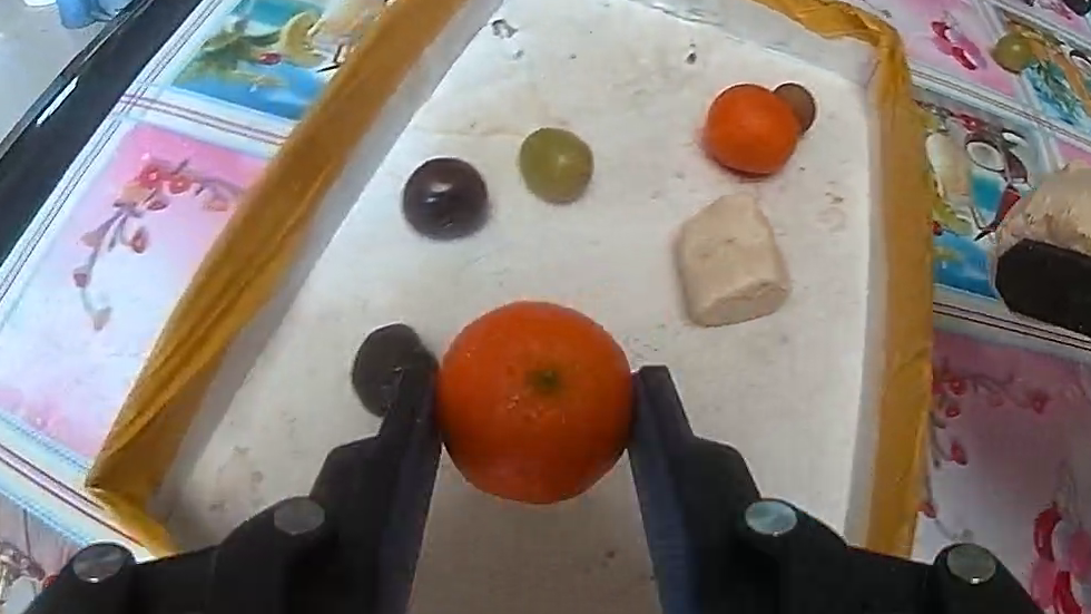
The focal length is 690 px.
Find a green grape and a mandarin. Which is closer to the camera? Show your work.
Green grape: pixel (554, 165), depth ≈ 22.5 cm
Mandarin: pixel (536, 417), depth ≈ 10.5 cm
Compare the depths: 10.5 < 22.5
Answer: mandarin
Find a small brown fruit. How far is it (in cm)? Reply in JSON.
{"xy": [797, 105], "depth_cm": 25.5}
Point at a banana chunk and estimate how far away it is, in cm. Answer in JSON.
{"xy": [729, 261], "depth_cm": 19.6}
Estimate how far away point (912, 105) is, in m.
0.238
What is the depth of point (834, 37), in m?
0.288
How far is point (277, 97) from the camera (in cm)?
25.8
